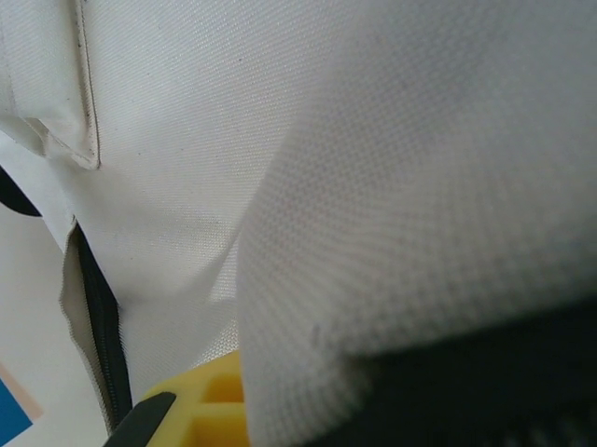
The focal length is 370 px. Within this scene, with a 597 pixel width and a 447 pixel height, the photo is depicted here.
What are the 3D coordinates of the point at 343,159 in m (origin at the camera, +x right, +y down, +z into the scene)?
(0.010, -0.013, 0.077)

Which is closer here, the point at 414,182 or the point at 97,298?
the point at 414,182

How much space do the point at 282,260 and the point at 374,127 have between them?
3.4cm

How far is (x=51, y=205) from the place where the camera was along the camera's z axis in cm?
21.3

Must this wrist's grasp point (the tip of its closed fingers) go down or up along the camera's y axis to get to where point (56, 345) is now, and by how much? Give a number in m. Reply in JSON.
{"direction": "down", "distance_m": 0.140}

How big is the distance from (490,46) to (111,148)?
150mm

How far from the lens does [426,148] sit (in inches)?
2.81

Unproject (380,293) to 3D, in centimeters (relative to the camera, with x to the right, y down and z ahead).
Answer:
(1.4, 1.1, 5.9)

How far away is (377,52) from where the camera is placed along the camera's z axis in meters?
0.077

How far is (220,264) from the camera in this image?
14.4cm

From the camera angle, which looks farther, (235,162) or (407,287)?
(235,162)

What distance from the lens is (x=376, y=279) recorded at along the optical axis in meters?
0.061

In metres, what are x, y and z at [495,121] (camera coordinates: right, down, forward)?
(0.036, -0.019, 0.066)

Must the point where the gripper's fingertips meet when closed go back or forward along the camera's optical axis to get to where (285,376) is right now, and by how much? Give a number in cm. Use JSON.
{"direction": "back", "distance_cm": 3.4}

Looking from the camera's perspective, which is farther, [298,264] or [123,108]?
[123,108]

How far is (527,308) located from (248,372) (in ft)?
0.151

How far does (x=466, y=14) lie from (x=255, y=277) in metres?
0.065

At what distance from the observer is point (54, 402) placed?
1.672 ft

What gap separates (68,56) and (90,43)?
0.036 feet

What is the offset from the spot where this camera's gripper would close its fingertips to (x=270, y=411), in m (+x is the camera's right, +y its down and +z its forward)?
(-0.006, -0.004, -0.036)

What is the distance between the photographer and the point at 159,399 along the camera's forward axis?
0.061 m

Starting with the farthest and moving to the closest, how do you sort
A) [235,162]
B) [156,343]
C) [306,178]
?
[156,343] → [235,162] → [306,178]

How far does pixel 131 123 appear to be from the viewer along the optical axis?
148 millimetres

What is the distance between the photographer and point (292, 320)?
0.211 feet

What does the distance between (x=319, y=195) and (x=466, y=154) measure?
0.095 ft

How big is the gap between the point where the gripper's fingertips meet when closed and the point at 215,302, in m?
0.066

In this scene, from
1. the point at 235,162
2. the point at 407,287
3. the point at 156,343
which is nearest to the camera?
the point at 407,287
